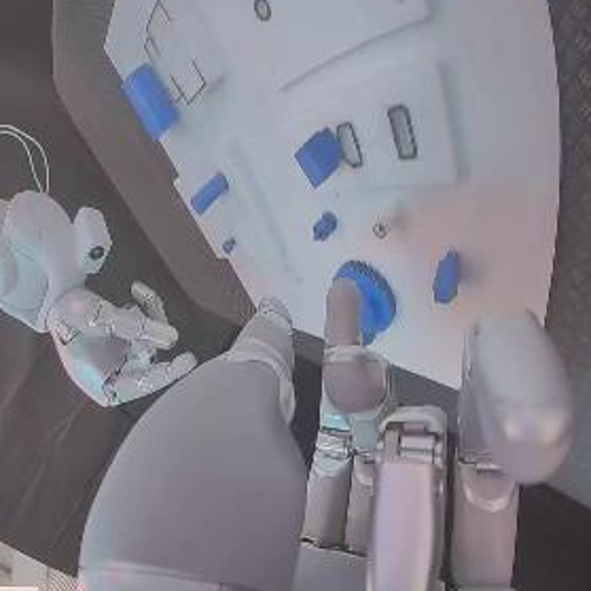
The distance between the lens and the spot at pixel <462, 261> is 6.6 inches.
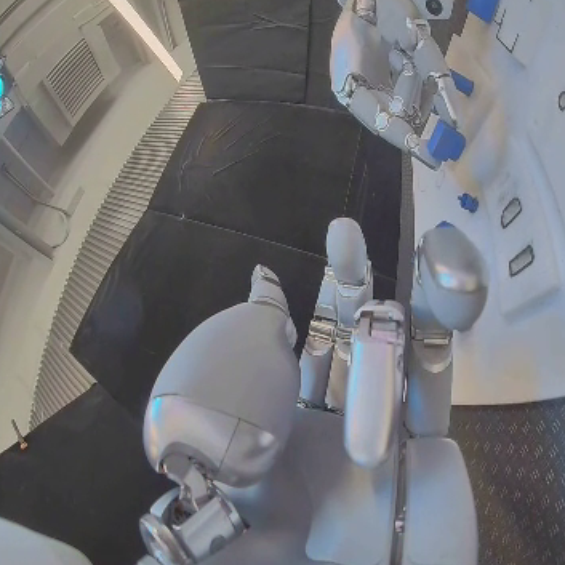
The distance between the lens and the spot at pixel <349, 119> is 44.2 inches.
